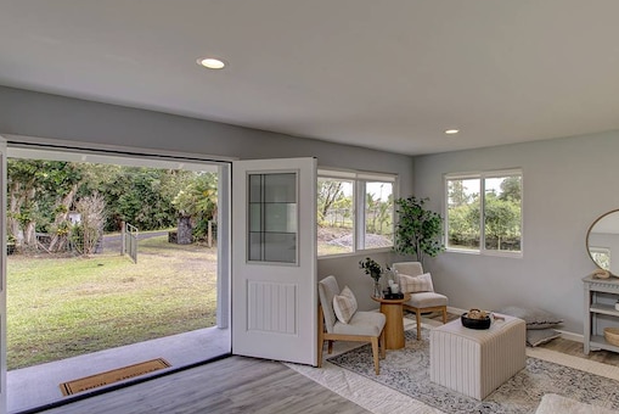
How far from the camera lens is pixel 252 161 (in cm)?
390

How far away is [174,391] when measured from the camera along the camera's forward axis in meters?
3.26

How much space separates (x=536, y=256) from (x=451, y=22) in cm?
395

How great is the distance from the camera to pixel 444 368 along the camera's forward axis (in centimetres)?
312

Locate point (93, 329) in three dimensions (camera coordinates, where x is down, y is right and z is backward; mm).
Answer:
(1648, -2895, -5216)

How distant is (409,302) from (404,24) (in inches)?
138

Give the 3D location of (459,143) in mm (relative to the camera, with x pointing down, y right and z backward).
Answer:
(-861, 2022, -4794)

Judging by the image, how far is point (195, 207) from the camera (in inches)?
388

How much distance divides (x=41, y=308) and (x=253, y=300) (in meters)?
4.05

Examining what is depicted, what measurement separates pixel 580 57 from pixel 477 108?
1.13 metres

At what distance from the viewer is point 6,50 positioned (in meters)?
2.24

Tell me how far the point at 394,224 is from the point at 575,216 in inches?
95.8

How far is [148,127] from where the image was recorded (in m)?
3.51

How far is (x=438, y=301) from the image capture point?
450 centimetres

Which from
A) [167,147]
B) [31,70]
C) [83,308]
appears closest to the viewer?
[31,70]

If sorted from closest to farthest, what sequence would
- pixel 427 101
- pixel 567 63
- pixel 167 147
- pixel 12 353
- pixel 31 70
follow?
pixel 567 63 < pixel 31 70 < pixel 427 101 < pixel 167 147 < pixel 12 353

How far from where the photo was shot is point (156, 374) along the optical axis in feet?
11.6

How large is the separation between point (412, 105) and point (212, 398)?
2.99 m

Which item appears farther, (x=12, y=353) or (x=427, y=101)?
(x=12, y=353)

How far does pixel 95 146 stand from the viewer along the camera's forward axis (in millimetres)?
3241

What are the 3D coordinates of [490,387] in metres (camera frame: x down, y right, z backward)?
(1.52, 1.53, -2.98)

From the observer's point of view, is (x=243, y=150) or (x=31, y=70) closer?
(x=31, y=70)

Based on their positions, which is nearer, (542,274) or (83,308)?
(542,274)
